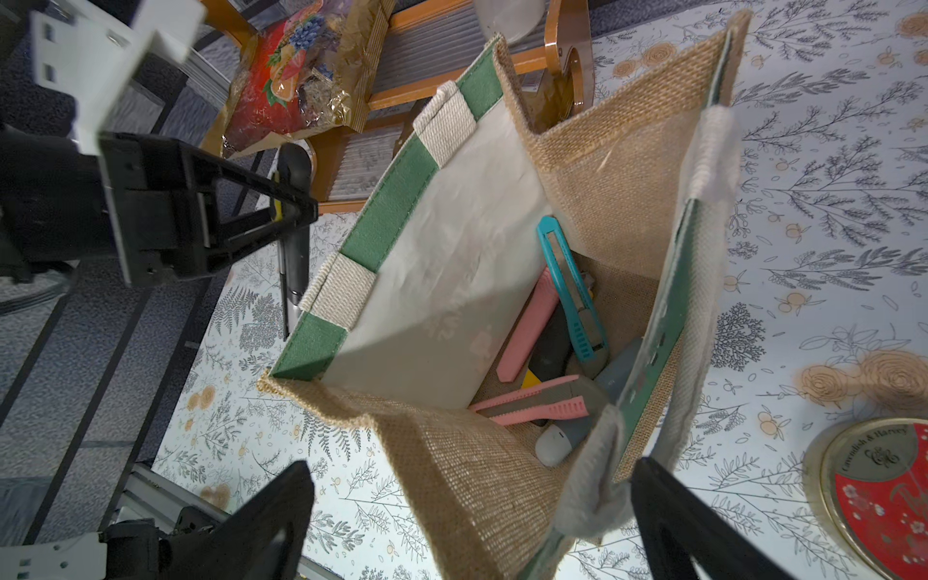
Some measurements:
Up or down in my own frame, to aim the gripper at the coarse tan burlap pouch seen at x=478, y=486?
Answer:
down
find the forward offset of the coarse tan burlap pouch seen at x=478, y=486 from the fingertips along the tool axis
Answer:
~3.8 centimeters
